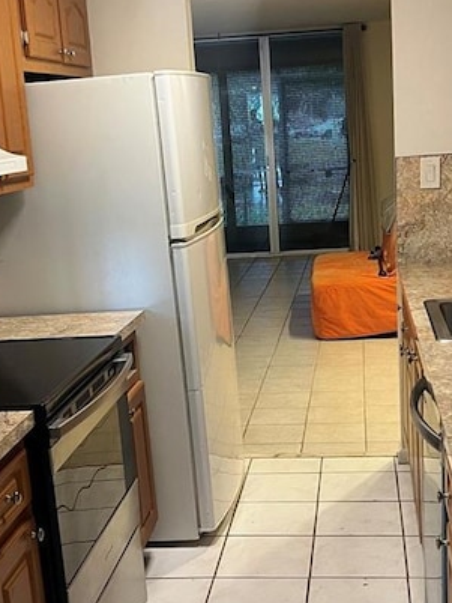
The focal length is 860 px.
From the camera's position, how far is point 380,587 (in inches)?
108

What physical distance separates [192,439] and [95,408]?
2.55 ft

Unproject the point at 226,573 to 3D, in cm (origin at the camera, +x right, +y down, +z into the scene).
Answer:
(0, 93, 292)

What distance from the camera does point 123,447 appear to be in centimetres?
262

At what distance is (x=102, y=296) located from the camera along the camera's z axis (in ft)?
9.93

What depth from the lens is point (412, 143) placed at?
3.50 meters

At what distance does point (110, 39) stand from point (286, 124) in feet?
18.5

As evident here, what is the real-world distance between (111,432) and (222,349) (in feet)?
2.99

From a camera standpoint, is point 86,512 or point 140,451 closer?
point 86,512

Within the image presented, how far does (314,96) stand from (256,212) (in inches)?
54.7

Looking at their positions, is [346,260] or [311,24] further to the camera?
[311,24]

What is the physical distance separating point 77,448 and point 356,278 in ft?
12.9

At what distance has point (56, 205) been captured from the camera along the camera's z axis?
3.01 meters

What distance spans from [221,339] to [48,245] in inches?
29.2

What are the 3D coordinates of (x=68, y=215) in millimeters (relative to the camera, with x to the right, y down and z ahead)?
(-541, -292, 3003)

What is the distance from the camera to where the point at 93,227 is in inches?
117

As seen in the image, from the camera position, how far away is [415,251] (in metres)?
3.53

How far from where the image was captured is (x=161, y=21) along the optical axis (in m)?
3.58

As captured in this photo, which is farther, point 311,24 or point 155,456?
point 311,24

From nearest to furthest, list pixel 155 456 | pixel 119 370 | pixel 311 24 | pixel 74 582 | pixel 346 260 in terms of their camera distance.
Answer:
pixel 74 582 < pixel 119 370 < pixel 155 456 < pixel 346 260 < pixel 311 24

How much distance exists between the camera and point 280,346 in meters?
5.88

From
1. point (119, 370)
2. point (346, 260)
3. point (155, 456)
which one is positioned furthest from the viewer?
point (346, 260)

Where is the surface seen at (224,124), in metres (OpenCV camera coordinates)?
(-0.01, -1.88, 9.23)
